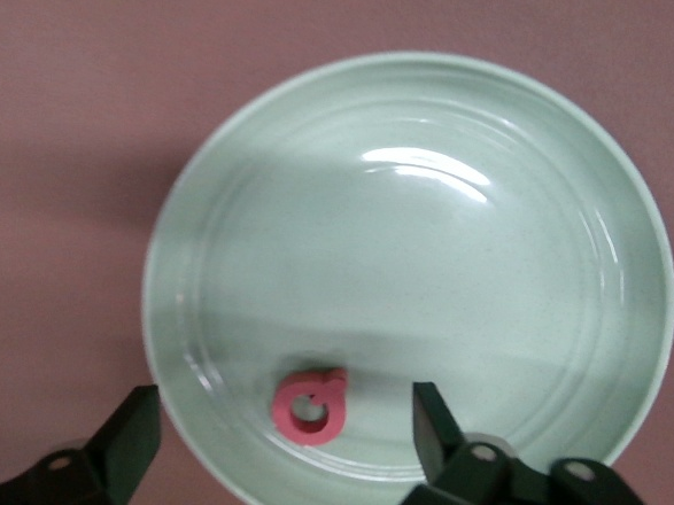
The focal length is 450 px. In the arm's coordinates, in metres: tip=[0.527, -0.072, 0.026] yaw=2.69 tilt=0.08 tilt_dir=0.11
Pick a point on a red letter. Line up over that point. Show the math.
Red letter: at (310, 408)
Where the gripper would land: (294, 357)
Error right in the image ~ 0.008 m
Error up in the image ~ -0.023 m
Image right, in the arm's axes = (cos(yaw), sin(yaw)) = (cos(2.69), sin(2.69)) = (-0.900, 0.436)
Image up, in the arm's axes = (-sin(yaw), cos(yaw)) = (-0.436, -0.900)
Move = error right * image right + error up * image up = 0.008 * (-0.900, 0.436) + (-0.023) * (-0.436, -0.900) = (0.003, 0.024) m
New position = tip + move = (0.527, -0.072) + (0.003, 0.024) = (0.530, -0.048) m
Length of the move = sqrt(0.003**2 + 0.024**2) = 0.024 m
Lined up to begin with (within 0.02 m)? 0.024 >= 0.02, so no
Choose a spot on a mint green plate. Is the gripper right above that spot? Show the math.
Mint green plate: at (404, 242)
Where the gripper would land: (294, 357)
Error right in the image ~ 0.047 m
Error up in the image ~ 0.050 m
Image right, in the arm's axes = (cos(yaw), sin(yaw)) = (cos(2.69), sin(2.69)) = (-0.900, 0.436)
Image up, in the arm's axes = (-sin(yaw), cos(yaw)) = (-0.436, -0.900)
Move = error right * image right + error up * image up = 0.047 * (-0.900, 0.436) + 0.050 * (-0.436, -0.900) = (-0.064, -0.025) m
New position = tip + move = (0.527, -0.072) + (-0.064, -0.025) = (0.463, -0.097) m
Length of the move = sqrt((-0.064)**2 + (-0.025)**2) = 0.069 m
Lined up (within 0.02 m)? 0.069 >= 0.02, so no
